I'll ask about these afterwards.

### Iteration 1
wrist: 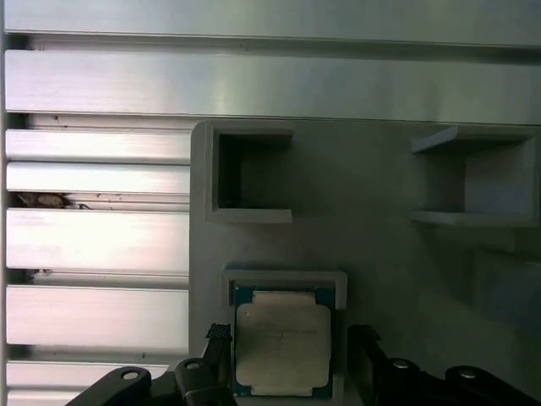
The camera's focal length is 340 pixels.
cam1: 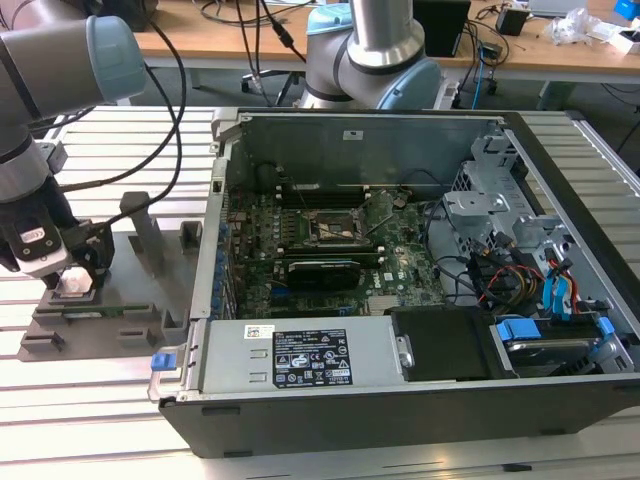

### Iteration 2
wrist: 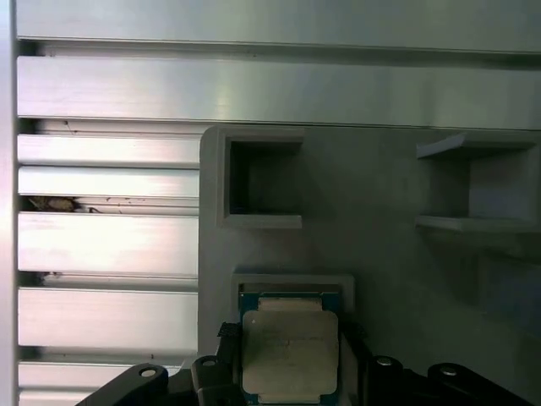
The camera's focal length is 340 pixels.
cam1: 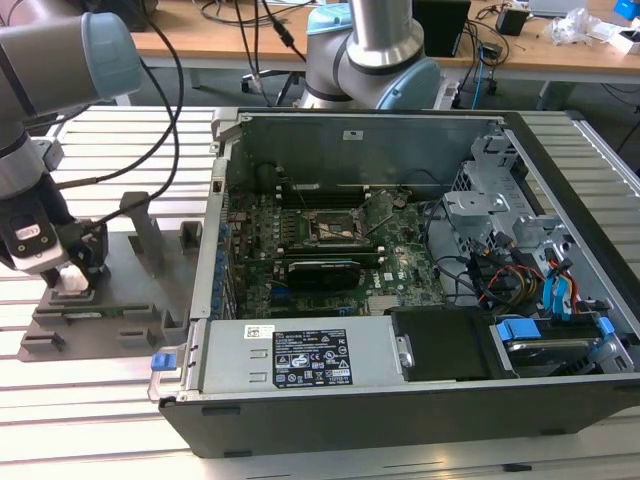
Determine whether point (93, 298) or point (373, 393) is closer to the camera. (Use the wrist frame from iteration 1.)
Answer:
point (373, 393)
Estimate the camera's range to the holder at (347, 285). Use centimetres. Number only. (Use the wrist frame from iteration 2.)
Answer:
15.6
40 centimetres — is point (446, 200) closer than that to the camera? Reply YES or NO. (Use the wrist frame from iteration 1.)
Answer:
YES
